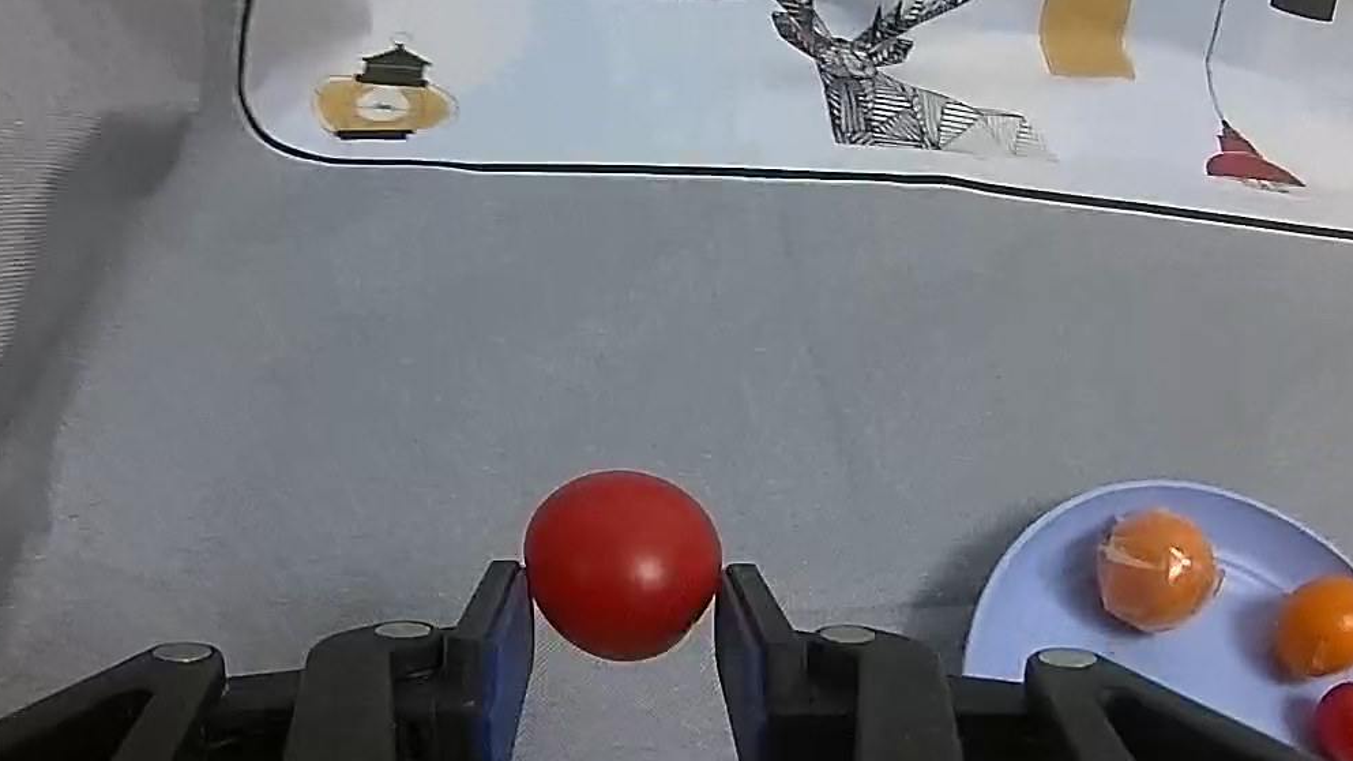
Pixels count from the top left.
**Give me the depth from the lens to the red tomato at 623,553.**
142mm

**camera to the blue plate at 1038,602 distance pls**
290mm

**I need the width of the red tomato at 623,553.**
29mm

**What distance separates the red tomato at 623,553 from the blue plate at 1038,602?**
202mm

